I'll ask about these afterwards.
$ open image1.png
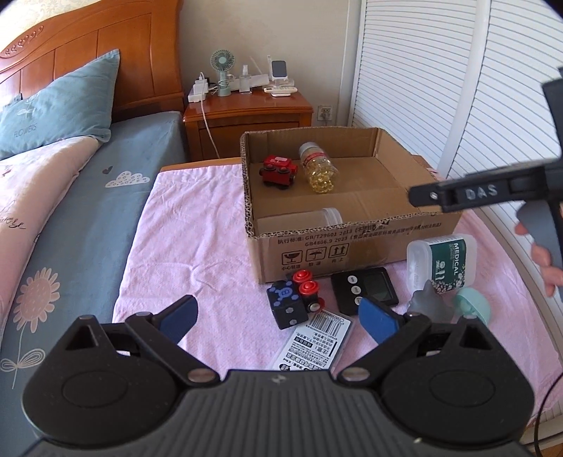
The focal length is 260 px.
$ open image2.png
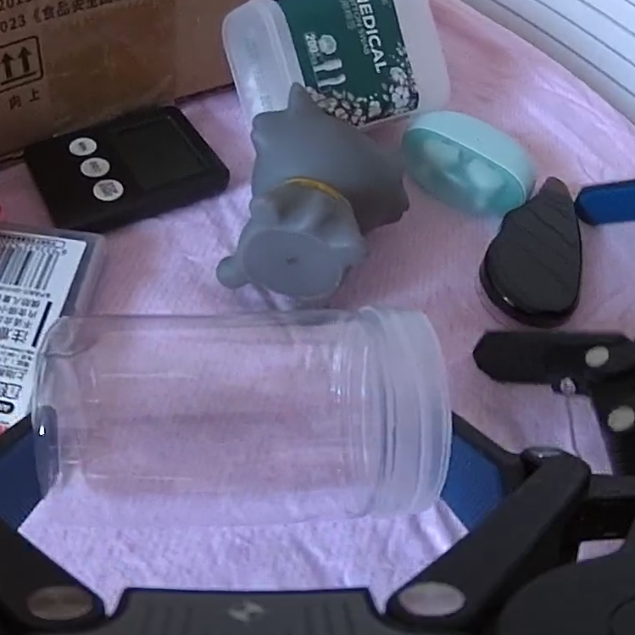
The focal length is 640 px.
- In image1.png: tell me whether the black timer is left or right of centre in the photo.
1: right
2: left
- 1
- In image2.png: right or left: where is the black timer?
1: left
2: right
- 1
